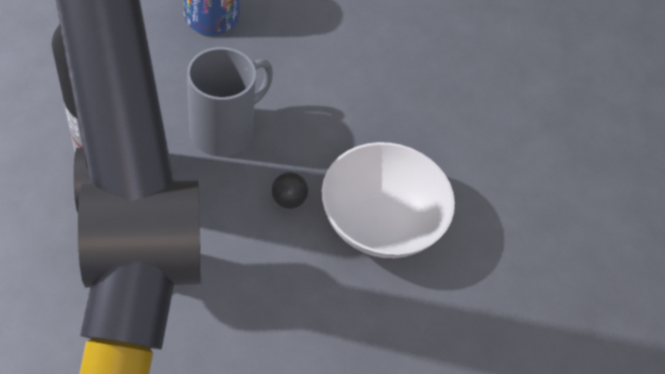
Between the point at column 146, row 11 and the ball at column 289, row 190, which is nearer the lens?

the ball at column 289, row 190

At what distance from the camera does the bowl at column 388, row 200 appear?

about 1088 millimeters

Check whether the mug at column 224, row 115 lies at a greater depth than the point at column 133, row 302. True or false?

true

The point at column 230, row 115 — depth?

about 1041 millimeters

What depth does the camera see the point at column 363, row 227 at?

about 1063 millimeters

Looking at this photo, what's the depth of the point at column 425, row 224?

about 1064 millimeters

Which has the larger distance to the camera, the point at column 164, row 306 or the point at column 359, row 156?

the point at column 359, row 156

